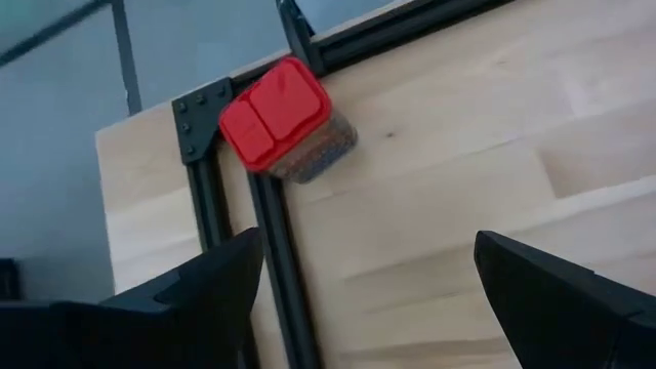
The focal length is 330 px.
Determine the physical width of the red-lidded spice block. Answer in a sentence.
I'd say 6.3 centimetres.
